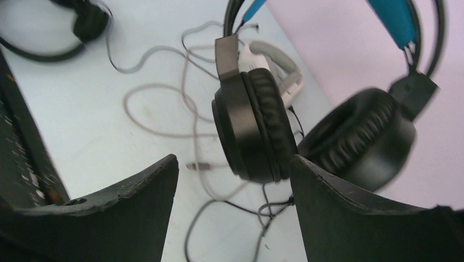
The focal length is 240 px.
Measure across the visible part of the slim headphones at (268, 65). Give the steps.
Physical span ≈ 17.2 cm
Endpoints: (244, 46), (299, 91)
Span in pixels = sqrt((299 - 244)^2 + (91 - 46)^2) = 71 px
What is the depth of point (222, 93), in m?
0.17
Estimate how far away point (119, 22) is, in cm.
50.1
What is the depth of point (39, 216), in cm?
4.5
